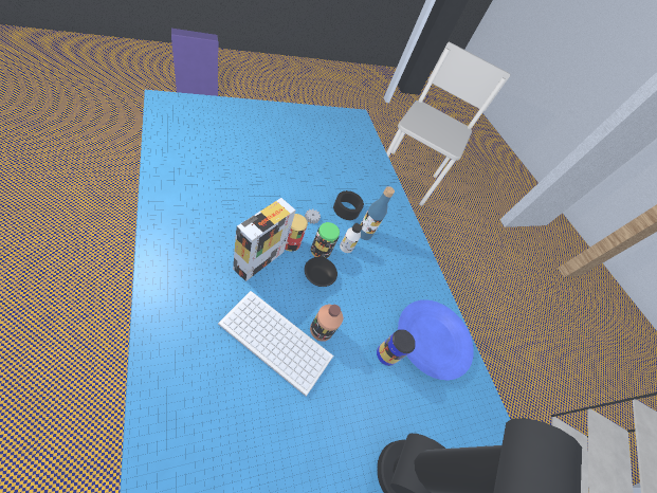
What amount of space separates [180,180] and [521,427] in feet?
3.752

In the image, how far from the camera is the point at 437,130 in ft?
7.309

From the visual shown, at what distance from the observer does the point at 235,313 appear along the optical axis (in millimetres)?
943

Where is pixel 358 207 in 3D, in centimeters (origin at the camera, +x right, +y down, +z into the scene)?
(10.8, -14.0, 125.4)

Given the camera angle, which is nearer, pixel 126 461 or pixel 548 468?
pixel 548 468

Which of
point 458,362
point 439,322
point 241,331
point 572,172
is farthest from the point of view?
point 572,172

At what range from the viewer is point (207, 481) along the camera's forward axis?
2.416 ft

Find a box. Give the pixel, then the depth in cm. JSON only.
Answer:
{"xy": [261, 238], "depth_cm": 89.4}

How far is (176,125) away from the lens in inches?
51.70

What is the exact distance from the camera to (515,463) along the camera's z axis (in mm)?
501

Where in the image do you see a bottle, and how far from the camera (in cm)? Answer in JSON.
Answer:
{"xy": [350, 238], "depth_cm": 112.2}

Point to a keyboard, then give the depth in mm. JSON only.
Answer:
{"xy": [276, 342], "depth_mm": 929}

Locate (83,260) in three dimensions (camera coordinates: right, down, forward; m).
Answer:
(-1.161, 0.068, 1.614)

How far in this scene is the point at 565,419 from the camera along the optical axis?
1.822 m

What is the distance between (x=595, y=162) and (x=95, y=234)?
2862mm

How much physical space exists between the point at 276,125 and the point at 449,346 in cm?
109.8

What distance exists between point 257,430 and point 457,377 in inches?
22.86

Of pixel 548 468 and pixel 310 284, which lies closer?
pixel 548 468

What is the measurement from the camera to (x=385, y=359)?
0.964 meters

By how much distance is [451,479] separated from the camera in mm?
630
